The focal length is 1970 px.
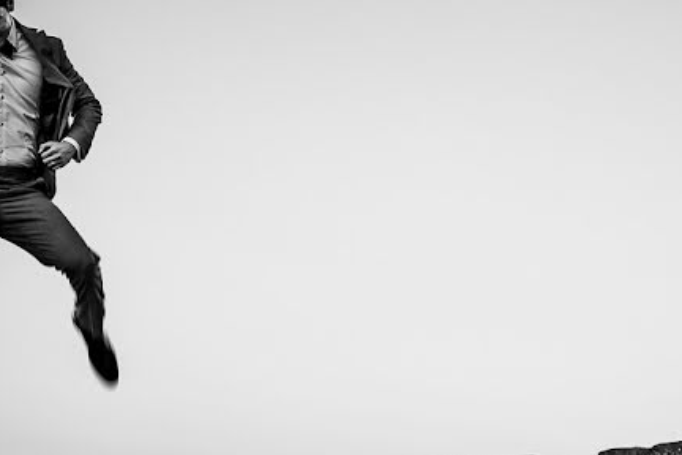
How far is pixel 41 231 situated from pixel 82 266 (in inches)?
9.2

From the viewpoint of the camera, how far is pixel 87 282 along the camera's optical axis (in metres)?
8.68

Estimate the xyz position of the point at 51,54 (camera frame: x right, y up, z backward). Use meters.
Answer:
(-1.32, 0.79, -9.07)

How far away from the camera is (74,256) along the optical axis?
8.67 m

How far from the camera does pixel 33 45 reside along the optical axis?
9.03 m

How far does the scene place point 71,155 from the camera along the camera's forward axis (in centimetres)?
884

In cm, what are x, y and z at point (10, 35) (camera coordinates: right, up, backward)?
(-148, 86, -894)

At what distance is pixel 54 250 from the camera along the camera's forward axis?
8.67m

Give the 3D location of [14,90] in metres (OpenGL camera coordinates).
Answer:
(-1.45, 0.61, -8.87)

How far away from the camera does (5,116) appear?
881cm

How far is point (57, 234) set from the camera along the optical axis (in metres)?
8.68

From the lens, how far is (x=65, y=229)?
8726 millimetres

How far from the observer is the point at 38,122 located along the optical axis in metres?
8.95
